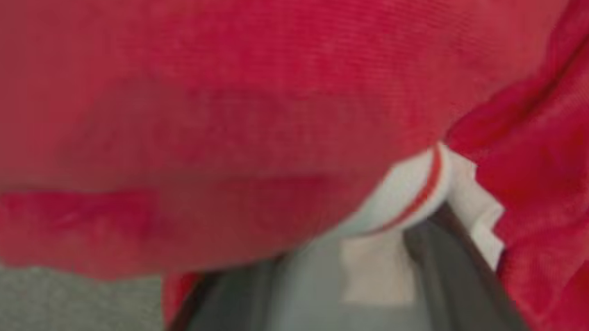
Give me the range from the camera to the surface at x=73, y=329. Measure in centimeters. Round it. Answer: 10 centimeters or so.
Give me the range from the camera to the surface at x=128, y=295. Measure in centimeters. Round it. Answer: 10 centimeters or so.
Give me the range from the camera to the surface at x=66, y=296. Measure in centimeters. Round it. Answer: 10 centimeters or so.
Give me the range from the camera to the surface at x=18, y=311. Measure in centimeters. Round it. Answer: 10 centimeters or so.
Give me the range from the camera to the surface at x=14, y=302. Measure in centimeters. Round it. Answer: 10 centimeters or so.
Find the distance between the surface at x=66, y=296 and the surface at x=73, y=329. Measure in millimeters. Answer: ~9 millimeters
